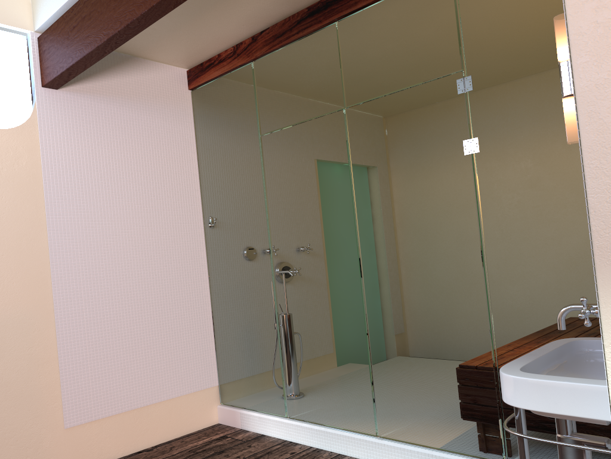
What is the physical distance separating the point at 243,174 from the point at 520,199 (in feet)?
5.90

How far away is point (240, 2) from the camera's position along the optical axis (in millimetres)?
2920

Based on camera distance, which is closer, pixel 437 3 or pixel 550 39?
pixel 550 39

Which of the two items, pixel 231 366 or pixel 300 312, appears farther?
pixel 231 366

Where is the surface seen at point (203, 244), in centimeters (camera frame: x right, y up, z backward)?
(-72, 4, -373)

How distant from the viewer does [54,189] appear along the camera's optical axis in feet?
9.92

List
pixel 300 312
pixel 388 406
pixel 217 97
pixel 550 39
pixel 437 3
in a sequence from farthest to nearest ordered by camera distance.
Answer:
pixel 217 97 > pixel 300 312 > pixel 388 406 > pixel 437 3 > pixel 550 39

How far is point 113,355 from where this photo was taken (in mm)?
3202

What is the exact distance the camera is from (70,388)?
3.01 meters

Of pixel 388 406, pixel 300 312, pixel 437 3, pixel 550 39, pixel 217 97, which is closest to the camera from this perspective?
pixel 550 39

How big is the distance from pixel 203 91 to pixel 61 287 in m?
1.64

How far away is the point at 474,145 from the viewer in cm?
235

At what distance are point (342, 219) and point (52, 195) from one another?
1.65m

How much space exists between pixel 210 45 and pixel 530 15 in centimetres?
202

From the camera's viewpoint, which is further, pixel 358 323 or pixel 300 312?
pixel 300 312

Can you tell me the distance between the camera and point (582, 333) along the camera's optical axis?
2089 millimetres

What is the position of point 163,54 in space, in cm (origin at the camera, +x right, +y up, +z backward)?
(-94, 130, -351)

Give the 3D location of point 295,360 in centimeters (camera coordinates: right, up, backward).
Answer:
(-6, -66, -320)

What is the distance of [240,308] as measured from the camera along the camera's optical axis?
11.5ft

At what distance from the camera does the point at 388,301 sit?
2.71 meters

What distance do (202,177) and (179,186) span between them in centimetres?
19

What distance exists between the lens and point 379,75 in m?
2.70

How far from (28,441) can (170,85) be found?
2399mm
